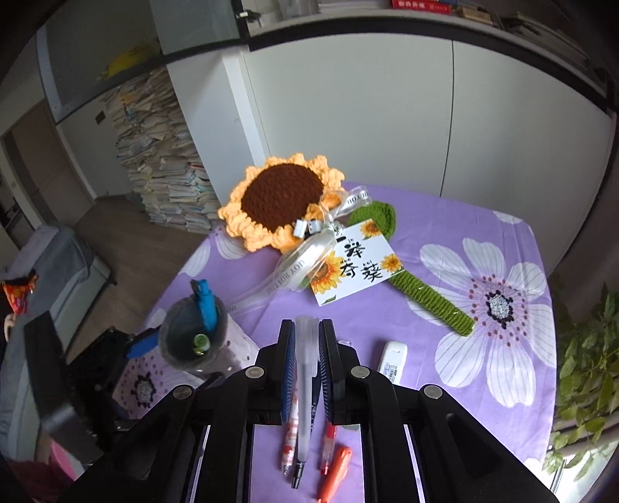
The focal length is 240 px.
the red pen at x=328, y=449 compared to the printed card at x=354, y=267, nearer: the red pen
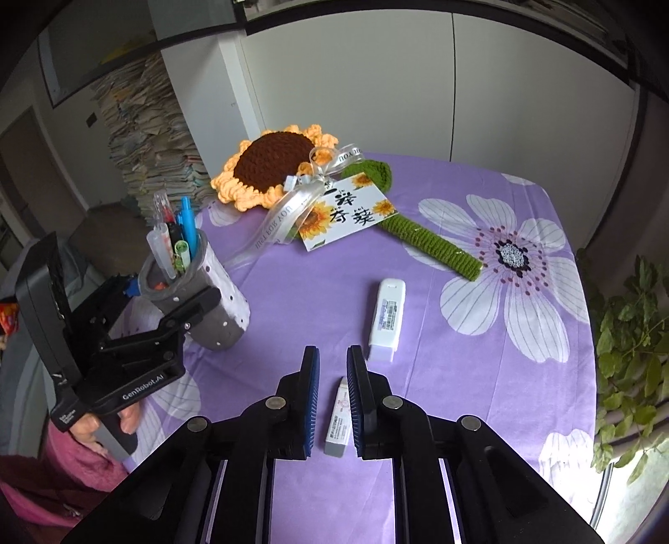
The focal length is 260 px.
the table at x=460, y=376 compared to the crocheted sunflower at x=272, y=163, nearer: the table
